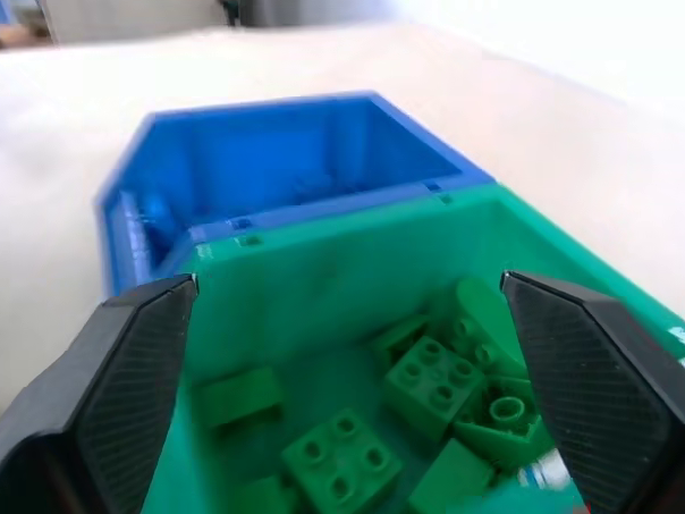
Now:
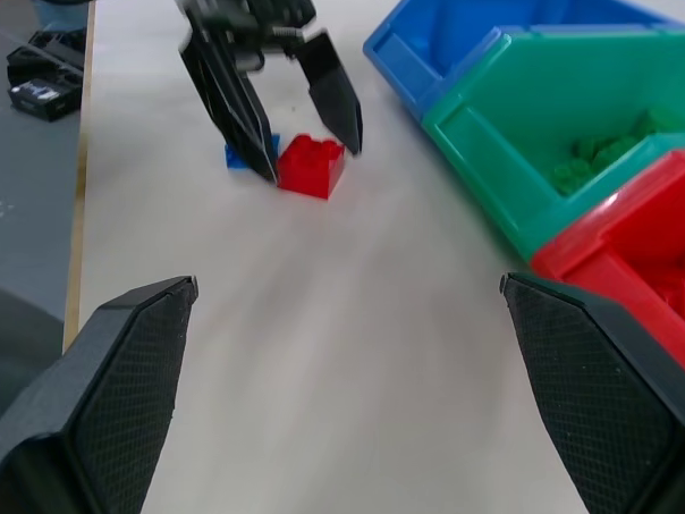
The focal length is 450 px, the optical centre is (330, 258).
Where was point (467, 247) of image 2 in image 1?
out of view
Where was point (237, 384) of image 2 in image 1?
out of view
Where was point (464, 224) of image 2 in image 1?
out of view
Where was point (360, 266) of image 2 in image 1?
out of view
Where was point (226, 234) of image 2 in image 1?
out of view
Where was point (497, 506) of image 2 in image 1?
out of view
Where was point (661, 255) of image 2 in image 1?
out of view
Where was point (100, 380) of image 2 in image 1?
on the gripper
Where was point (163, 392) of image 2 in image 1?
on the gripper
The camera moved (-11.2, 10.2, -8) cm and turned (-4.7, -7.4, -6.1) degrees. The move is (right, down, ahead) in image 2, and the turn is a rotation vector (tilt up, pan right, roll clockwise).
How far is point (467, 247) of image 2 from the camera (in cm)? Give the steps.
In image 1: out of view, so can't triangulate
Depth by eye ≈ 23.8 cm
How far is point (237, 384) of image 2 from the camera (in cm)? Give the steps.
In image 1: out of view, so can't triangulate
Depth by eye ≈ 17.9 cm
